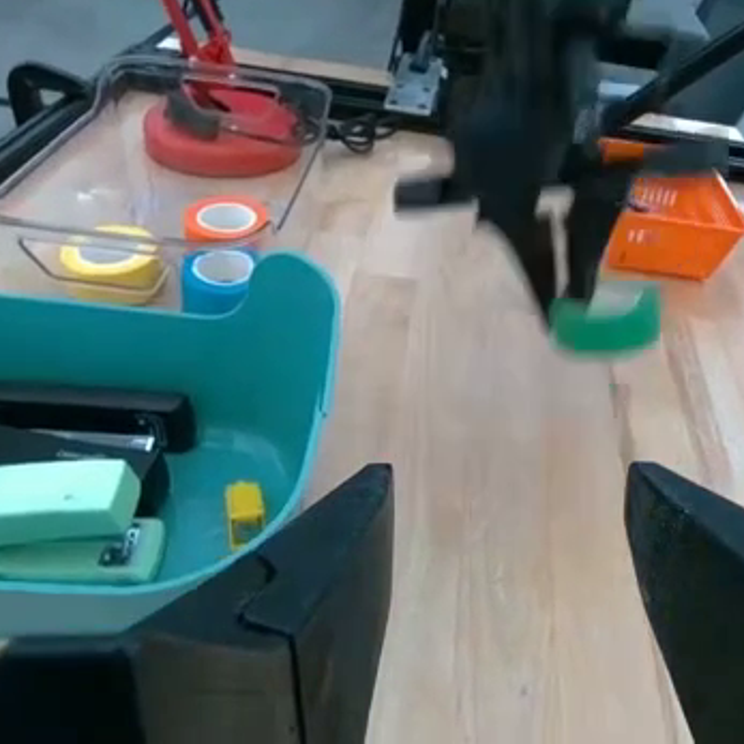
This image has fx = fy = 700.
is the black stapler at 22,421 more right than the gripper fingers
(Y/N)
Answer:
N
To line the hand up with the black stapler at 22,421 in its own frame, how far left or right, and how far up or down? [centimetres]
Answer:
left by 22.0 centimetres and down by 8.8 centimetres
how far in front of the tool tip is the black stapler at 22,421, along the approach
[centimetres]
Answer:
21.5 centimetres
